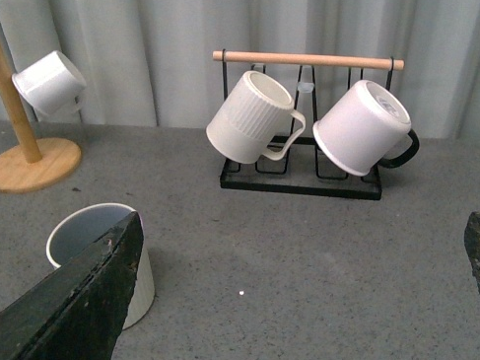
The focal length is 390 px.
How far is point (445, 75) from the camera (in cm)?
63.6
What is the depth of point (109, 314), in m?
0.08
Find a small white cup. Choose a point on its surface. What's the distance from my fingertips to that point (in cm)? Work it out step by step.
Where the fingertips would meet: at (294, 222), depth ~ 10.0 cm
Small white cup: at (49, 84), depth ~ 52.7 cm
Forward = object depth - fingertip depth = 52.7 - 10.0 = 42.7 cm
Right of the fingertips ~ -29.7 cm
Down from the fingertips ~ -9.0 cm
Total distance = sqrt(forward**2 + right**2 + down**2) = sqrt(42.7**2 + (-29.7)**2 + (-9.0)**2) = 52.8 cm
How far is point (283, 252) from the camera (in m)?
0.46
